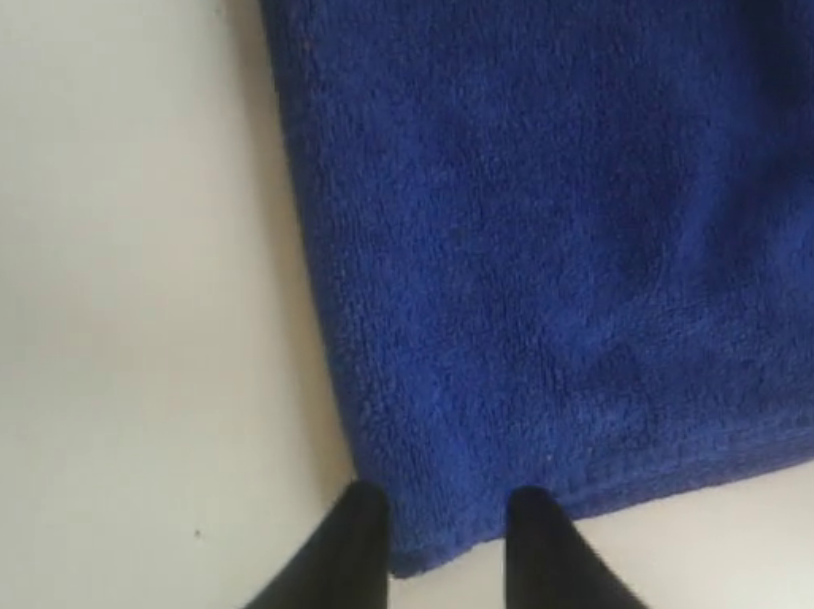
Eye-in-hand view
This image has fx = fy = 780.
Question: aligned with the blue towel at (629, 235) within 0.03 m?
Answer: No

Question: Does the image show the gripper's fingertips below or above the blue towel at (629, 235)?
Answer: In the image, the gripper's fingertips are below the blue towel at (629, 235).

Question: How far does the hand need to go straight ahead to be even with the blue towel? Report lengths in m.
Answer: The blue towel is 0.077 m ahead.

